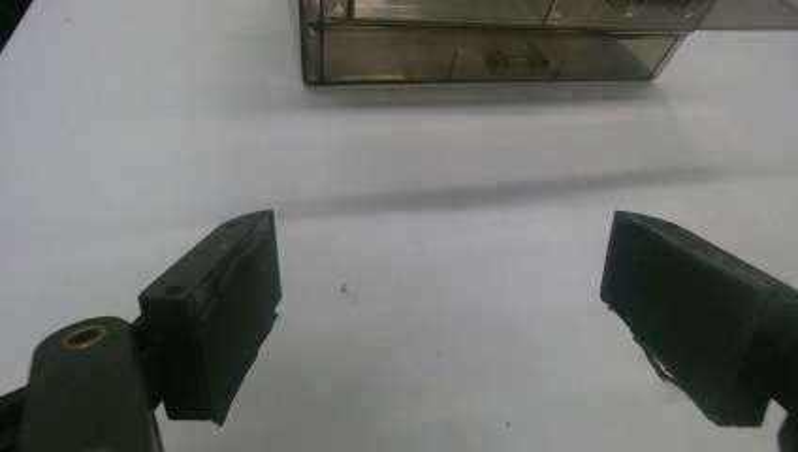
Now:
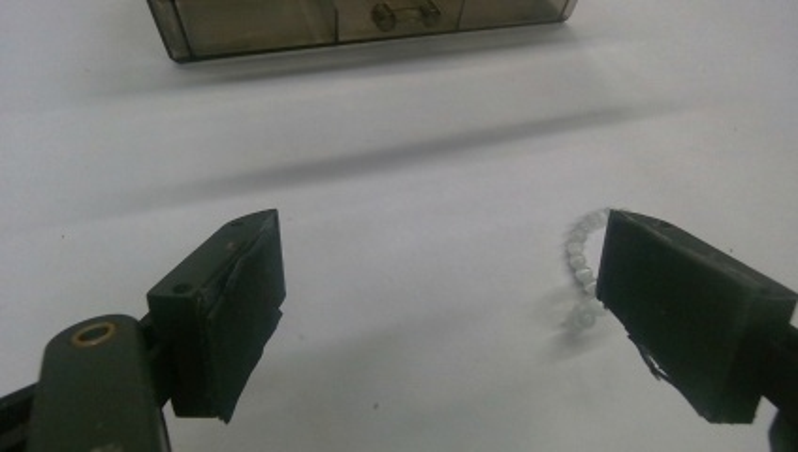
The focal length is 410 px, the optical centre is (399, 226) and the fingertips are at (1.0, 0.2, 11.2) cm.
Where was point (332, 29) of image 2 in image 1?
[447, 68]
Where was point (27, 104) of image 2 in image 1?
[180, 111]
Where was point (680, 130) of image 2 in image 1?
[769, 195]
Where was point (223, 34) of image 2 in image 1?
[353, 64]
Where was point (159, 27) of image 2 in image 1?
[302, 52]
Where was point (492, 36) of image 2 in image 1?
[586, 88]
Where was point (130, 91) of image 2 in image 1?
[267, 107]
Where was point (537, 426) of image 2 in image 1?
out of view
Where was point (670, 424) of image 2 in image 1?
out of view
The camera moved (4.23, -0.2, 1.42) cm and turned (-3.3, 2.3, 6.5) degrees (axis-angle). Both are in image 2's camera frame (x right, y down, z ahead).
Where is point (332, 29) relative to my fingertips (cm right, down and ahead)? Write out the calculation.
Match in image 1: (447, 68)
Lens distortion: small
With the camera's turn undone = (447, 68) rotated by (3.3, -2.3, -6.5) degrees = (411, 37)
Disparity in x = 411 − 332 = 79 px
Pixels from centre = 411 − 399 = 12 px
Depth = (focal length × move right − pixels from centre × move ahead) ÷ disparity = (410 × 4.23 − 12 × 1.42) ÷ 79 = (1734.3 − 17.04) ÷ 79 = 1717.26 ÷ 79 = 21.7 cm
Right of the camera = (x − centre x) × depth ÷ focal length = (332 − 399) × 21.7 ÷ 410 = -3.5 cm
Down from the camera = (y − centre y) × depth ÷ focal length = (29 − 226) × 21.7 ÷ 410 = -10.4 cm
From the fingertips = (right, down, depth) − fingertips = (-3.5, -10.4, 21.7) − (1.0, 0.2, 11.2) = (-4.5, -10.6, 10.5) cm
Between the fingers? no
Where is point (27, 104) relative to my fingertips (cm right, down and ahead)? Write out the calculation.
Match in image 1: (180, 111)
Lens distortion: small
With the camera's turn undone = (180, 111) rotated by (3.3, -2.3, -6.5) degrees = (141, 110)
Disparity in x = 141 − 27 = 114 px
Pixels from centre = 141 − 399 = -258 px
Depth = (focal length × move right − pixels from centre × move ahead) ÷ disparity = (410 × 4.23 − (-258) × 1.42) ÷ 114 = (1734.3 − (-366.36)) ÷ 114 = 2100.66 ÷ 114 = 18.4 cm
Right of the camera ≈ -16.9 cm
Down from the camera ≈ -5.5 cm
From the fingertips = (right, down, depth) − fingertips = (-16.9, -5.5, 18.4) − (1.0, 0.2, 11.2) = (-17.9, -5.7, 7.2) cm
Between the fingers? no
